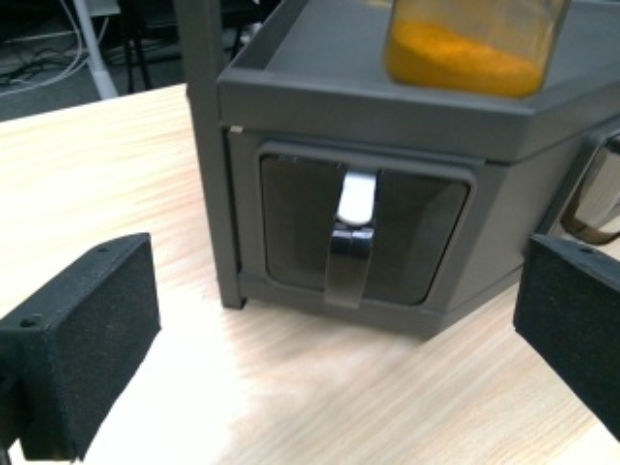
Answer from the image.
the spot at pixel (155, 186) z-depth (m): 0.298
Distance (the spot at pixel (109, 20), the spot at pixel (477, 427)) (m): 2.374
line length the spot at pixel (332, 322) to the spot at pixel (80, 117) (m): 0.294
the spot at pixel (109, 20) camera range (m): 2.004
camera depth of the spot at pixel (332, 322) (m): 0.224
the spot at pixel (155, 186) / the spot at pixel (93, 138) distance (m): 0.090
